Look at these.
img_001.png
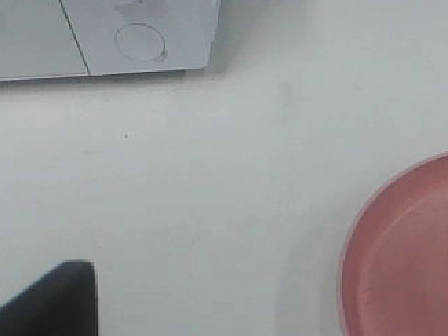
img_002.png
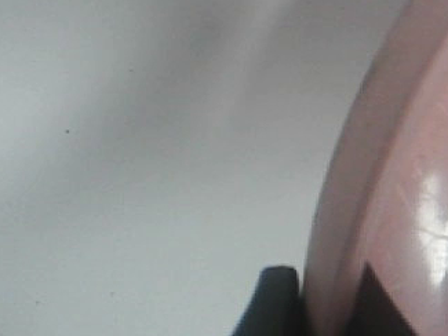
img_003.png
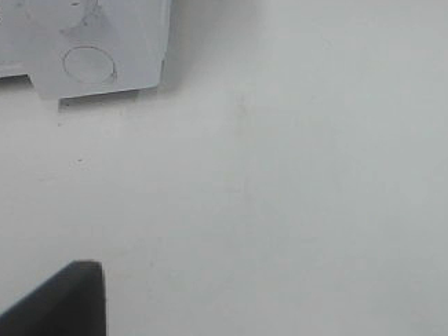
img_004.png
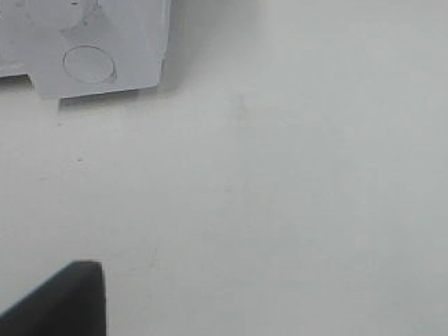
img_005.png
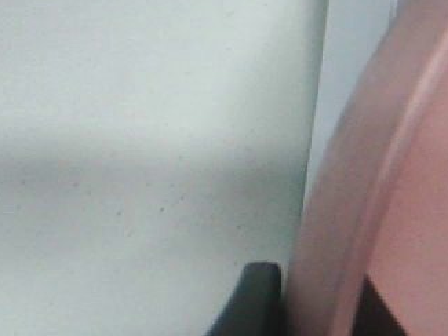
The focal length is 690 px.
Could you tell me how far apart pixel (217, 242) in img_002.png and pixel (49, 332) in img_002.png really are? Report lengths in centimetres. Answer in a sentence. Taking depth into account, pixel (217, 242) in img_002.png and pixel (49, 332) in img_002.png are 5.6 centimeters apart.
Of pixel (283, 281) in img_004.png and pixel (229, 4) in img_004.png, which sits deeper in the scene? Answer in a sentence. Of the pair pixel (283, 281) in img_004.png and pixel (229, 4) in img_004.png, the one farther out is pixel (229, 4) in img_004.png.
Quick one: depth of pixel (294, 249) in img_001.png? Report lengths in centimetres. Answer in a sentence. The camera sees pixel (294, 249) in img_001.png at a depth of 42.6 centimeters.
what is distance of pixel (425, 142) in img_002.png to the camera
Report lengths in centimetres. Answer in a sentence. Pixel (425, 142) in img_002.png appears at a camera distance of 11.5 centimeters.
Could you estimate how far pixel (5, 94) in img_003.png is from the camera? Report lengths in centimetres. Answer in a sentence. The camera is separated from pixel (5, 94) in img_003.png by 57.7 centimeters.
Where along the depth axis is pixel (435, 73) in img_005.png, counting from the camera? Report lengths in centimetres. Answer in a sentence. Pixel (435, 73) in img_005.png has a depth from the camera of 8.6 centimeters.
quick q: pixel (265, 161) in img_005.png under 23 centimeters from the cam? Yep
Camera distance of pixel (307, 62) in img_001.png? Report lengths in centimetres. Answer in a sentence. Along the camera's viewing axis, pixel (307, 62) in img_001.png is 53.4 centimeters out.
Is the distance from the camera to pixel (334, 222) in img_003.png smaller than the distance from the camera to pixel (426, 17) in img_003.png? Yep
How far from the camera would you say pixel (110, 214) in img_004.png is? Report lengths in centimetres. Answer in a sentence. The camera is separated from pixel (110, 214) in img_004.png by 47.8 centimeters.
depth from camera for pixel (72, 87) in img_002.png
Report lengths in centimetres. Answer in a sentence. Pixel (72, 87) in img_002.png has a depth from the camera of 19.4 centimeters.
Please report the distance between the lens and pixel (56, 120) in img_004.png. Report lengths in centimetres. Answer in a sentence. From where the picture was taken, pixel (56, 120) in img_004.png is about 54.8 centimeters away.
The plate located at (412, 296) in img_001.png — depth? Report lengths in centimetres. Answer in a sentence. From the look of it, the plate located at (412, 296) in img_001.png is 38.7 centimeters from the camera.
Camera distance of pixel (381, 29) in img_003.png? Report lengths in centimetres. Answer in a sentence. From where the picture was taken, pixel (381, 29) in img_003.png is about 55.4 centimeters away.
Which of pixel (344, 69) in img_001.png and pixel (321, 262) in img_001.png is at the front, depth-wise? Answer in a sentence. Checking pixel (344, 69) in img_001.png against pixel (321, 262) in img_001.png, the one with less depth is pixel (321, 262) in img_001.png.
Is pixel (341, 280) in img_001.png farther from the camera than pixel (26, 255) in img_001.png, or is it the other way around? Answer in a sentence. Checking pixel (341, 280) in img_001.png against pixel (26, 255) in img_001.png, the farther from the camera turns out to be pixel (26, 255) in img_001.png.
